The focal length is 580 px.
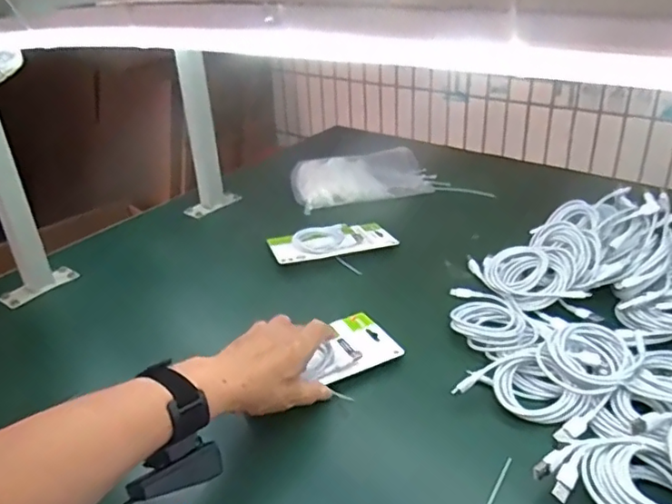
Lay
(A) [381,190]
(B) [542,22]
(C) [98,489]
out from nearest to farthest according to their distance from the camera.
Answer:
(B) [542,22]
(C) [98,489]
(A) [381,190]

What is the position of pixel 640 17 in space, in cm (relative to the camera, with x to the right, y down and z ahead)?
(13.5, -10.4, 25.8)

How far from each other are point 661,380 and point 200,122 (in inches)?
28.52

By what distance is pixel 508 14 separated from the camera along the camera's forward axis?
0.285 metres

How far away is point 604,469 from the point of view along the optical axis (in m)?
0.483

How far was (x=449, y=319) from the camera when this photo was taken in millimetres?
682

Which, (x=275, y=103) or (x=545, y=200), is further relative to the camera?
(x=275, y=103)

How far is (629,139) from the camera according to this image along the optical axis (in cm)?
140.6

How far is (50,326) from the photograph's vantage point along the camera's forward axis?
2.602 ft

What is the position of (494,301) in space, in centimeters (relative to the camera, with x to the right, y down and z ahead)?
(19.2, 5.9, 70.5)

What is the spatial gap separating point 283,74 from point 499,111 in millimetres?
731

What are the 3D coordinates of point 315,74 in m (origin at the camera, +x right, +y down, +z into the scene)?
(-0.066, -0.572, 1.867)

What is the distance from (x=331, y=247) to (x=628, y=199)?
1.293 feet

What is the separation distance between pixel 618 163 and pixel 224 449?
49.88 inches

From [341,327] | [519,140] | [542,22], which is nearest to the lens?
[542,22]

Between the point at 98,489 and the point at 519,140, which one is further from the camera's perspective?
the point at 519,140

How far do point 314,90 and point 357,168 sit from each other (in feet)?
3.231

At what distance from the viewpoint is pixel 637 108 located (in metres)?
1.360

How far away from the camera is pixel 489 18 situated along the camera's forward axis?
291 millimetres

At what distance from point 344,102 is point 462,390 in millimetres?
1455

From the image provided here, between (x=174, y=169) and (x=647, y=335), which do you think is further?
(x=174, y=169)

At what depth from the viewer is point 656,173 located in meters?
1.401

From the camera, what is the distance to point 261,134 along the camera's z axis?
206.8 centimetres
